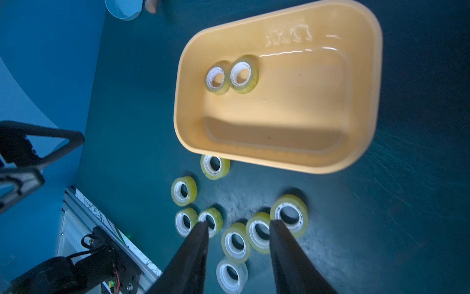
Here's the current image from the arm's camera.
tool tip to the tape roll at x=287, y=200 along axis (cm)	10
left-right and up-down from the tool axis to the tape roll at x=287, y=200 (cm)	7 to the right and 7 down
